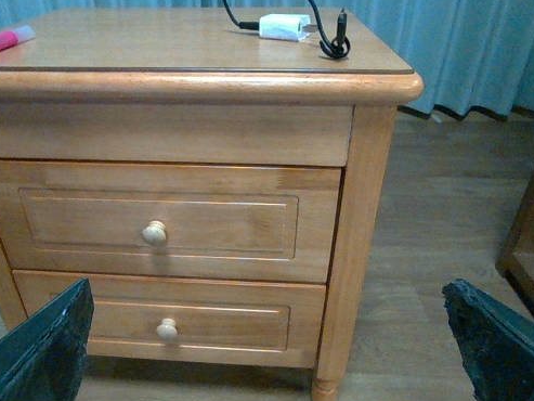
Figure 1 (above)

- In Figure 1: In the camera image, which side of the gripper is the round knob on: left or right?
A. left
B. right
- A
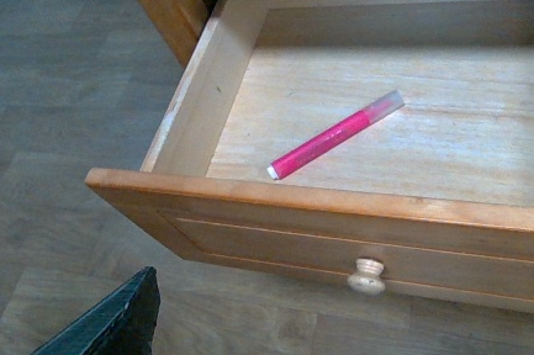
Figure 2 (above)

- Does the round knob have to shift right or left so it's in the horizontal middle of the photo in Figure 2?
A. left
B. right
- A
